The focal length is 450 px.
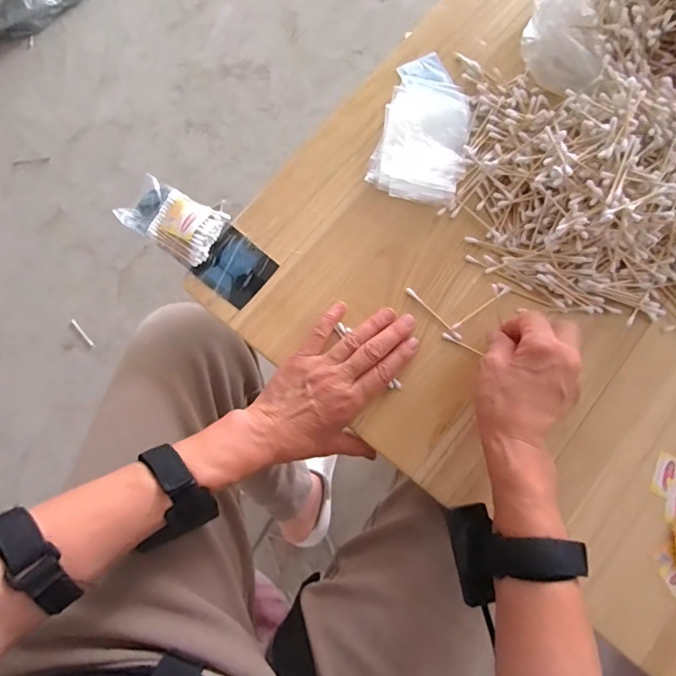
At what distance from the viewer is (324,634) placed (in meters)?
0.400

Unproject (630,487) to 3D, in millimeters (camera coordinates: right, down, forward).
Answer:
(270, 138, 412)

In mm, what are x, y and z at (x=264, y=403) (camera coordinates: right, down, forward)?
(-65, 59, 400)

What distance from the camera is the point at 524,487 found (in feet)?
0.998

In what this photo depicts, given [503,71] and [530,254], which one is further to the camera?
[503,71]

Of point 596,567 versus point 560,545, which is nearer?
point 560,545

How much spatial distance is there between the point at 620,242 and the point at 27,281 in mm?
1114

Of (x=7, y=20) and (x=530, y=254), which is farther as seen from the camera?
(x=7, y=20)

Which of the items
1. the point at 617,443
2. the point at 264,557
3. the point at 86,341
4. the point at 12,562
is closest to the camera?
the point at 12,562

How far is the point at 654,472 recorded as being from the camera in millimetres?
414

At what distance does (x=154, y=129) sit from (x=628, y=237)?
39.47 inches

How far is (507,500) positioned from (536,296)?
0.218m

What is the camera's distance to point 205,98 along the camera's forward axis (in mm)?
1044

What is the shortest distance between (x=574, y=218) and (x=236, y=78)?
3.102 feet

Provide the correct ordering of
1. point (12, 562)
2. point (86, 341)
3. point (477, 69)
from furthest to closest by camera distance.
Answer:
point (86, 341) > point (477, 69) > point (12, 562)

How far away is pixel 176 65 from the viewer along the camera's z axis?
41.60 inches

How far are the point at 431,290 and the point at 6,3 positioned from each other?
121.9 cm

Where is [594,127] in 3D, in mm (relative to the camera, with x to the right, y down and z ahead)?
(236, -194, 411)

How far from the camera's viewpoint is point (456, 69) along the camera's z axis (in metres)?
0.497

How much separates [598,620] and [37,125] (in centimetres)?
130.4

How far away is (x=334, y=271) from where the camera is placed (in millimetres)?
447

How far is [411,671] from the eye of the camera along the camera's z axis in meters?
0.357

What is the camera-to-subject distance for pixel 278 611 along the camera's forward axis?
46.2cm
